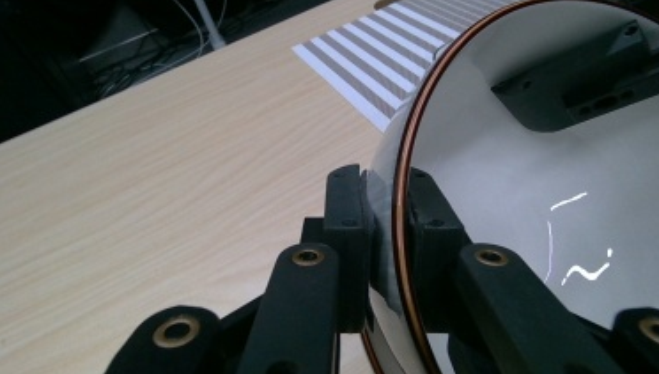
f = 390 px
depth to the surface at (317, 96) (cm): 38.0
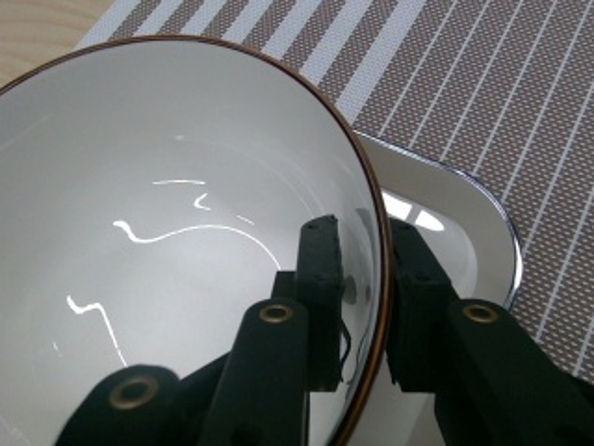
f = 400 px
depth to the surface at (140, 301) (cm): 13.4
